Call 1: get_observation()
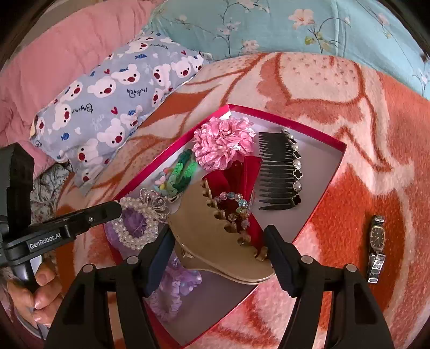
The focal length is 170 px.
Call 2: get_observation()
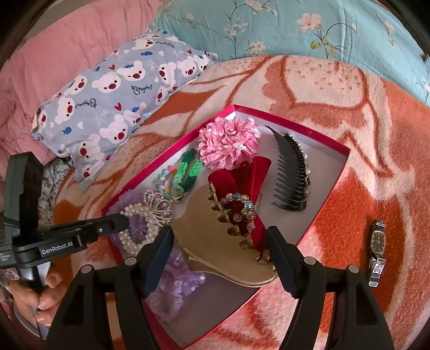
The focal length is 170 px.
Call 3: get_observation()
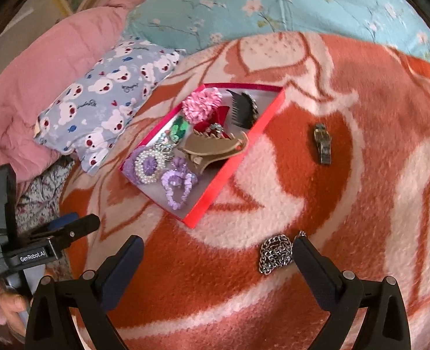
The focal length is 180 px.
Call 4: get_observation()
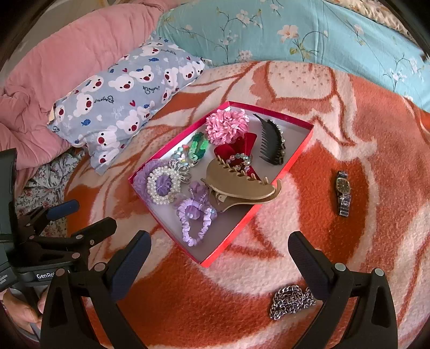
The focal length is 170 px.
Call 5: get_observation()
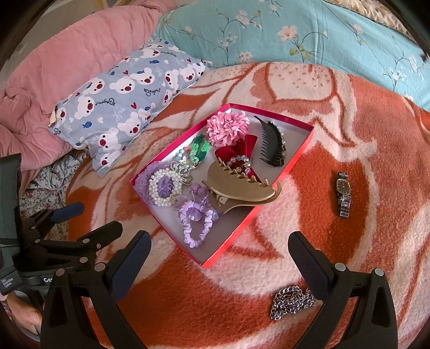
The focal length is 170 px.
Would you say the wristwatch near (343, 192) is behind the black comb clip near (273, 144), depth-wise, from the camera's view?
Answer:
no
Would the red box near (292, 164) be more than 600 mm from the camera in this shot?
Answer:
no
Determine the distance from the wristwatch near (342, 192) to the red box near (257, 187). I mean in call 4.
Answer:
149 mm
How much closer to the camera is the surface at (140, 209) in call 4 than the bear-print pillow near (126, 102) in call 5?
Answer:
109 mm
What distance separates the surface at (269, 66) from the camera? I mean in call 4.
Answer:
385 mm
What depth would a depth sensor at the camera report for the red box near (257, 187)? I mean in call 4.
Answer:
170 mm
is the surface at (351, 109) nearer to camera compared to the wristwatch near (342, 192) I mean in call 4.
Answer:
no
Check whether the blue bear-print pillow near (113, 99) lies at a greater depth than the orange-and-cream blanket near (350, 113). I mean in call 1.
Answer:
yes
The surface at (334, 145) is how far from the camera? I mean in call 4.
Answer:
255 mm
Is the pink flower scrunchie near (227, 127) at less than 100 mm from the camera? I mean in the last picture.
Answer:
no
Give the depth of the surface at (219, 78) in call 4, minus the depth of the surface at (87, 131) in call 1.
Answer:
185 mm
